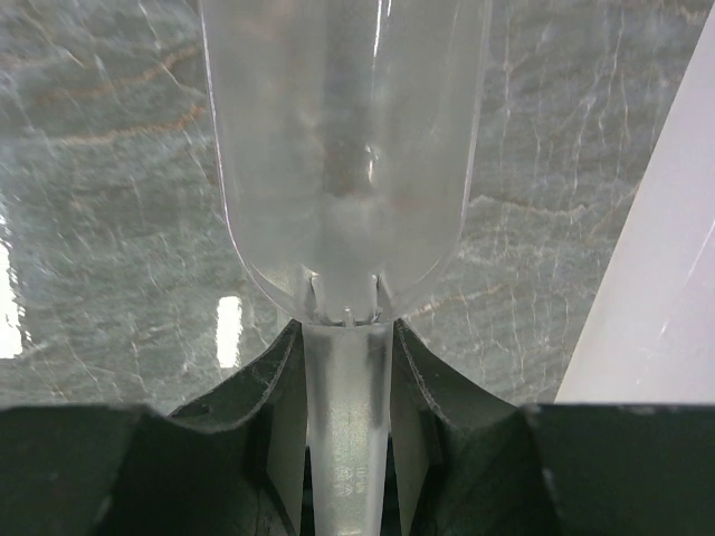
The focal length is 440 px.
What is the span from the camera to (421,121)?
0.142 meters

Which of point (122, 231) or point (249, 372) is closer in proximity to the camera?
point (249, 372)

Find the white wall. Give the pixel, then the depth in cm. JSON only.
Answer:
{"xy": [659, 279], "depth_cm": 20.4}

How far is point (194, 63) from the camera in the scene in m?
0.127

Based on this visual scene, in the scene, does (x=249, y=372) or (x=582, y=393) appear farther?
(x=582, y=393)

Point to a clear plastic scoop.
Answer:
(346, 145)

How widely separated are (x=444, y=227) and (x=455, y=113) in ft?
0.129

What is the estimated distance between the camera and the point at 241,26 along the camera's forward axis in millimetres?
125

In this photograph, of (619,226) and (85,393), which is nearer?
(85,393)

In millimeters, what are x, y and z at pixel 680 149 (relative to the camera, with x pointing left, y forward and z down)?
(-142, 188, -52)

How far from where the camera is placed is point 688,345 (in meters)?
0.193

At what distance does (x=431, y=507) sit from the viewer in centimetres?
6.5

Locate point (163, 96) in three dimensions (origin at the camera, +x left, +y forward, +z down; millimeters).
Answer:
(57, 129, -51)

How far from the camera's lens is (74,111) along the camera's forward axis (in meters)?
0.124

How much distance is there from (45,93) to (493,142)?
0.145 m

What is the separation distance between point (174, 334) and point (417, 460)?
11.8cm

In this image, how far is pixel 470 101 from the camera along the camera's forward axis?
0.484 ft

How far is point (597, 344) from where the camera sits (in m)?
0.225

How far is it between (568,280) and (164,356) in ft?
0.583
